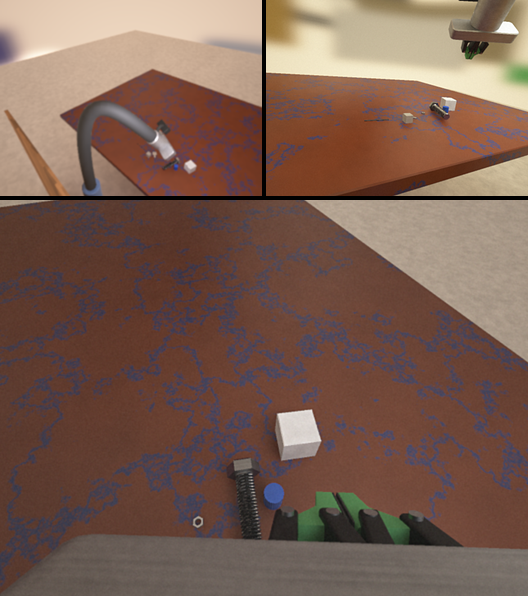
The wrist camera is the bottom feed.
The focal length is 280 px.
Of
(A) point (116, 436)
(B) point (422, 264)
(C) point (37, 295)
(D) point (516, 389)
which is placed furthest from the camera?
(B) point (422, 264)

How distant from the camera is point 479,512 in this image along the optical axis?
0.298 meters

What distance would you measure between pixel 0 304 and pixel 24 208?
41.1cm

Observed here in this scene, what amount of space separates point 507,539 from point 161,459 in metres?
0.378

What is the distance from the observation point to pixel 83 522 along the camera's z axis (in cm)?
28.5

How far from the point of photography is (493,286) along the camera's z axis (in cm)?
180.0

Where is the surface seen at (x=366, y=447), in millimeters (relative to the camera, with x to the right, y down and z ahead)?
(125, 61, 339)

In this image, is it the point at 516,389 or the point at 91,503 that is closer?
the point at 91,503

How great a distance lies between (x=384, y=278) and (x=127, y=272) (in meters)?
0.512

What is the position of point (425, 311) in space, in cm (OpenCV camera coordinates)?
(29.2, -15.6, 49.6)

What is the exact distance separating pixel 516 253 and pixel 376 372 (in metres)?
2.604

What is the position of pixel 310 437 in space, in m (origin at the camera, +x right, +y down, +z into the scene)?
(0.050, 0.043, 0.299)

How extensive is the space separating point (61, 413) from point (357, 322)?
0.460m

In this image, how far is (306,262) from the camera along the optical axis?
585 millimetres

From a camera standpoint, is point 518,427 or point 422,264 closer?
point 518,427

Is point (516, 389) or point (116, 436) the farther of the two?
point (516, 389)

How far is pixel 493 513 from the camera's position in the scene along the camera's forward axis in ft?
0.977

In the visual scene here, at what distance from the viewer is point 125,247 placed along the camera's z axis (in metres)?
0.601

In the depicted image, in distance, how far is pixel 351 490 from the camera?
30.9 cm

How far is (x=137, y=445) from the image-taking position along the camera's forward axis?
334mm

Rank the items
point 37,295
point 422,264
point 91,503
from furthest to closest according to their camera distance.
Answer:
point 422,264
point 37,295
point 91,503

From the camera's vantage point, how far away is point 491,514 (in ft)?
0.972

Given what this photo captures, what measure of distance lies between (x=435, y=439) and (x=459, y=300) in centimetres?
181.0
